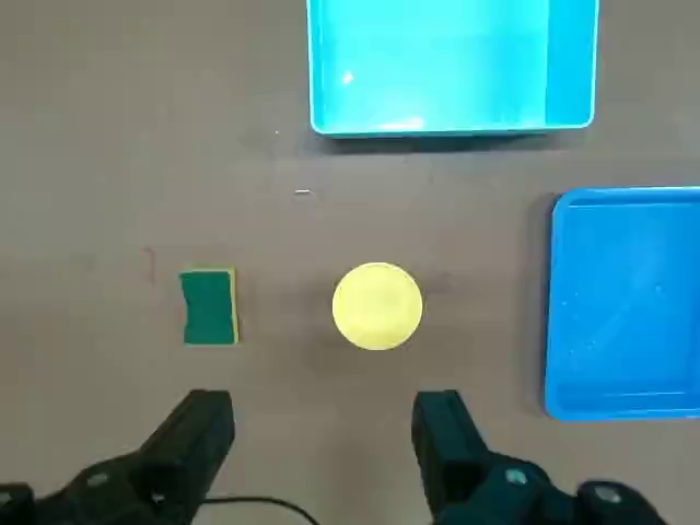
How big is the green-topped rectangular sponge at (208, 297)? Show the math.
Actual size ≈ 10.6 cm
Edges: (207, 269), (211, 344)
Size in pixels = √((211 − 207)² + (344 − 269)²) = 75 px
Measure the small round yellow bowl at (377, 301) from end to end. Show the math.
Actual size ≈ 11.8 cm
Edges: (346, 337), (408, 274)
Size in pixels = √((408 − 346)² + (337 − 274)²) = 88 px
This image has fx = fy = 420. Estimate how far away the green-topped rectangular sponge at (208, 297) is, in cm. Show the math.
Depth = focal length × actual size ÷ size in pixels = 420 × 10.6 ÷ 75 = 59.4 cm
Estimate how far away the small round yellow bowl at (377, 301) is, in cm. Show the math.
Depth = focal length × actual size ÷ size in pixels = 420 × 11.8 ÷ 88 = 56.3 cm
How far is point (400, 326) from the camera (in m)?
0.571
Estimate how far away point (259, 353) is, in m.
0.613
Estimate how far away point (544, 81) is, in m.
0.563
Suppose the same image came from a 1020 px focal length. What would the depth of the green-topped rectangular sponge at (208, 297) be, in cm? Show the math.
Depth = focal length × actual size ÷ size in pixels = 1020 × 10.6 ÷ 75 = 144.2 cm
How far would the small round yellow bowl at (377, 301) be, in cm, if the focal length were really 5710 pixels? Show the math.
Depth = focal length × actual size ÷ size in pixels = 5710 × 11.8 ÷ 88 = 765.7 cm
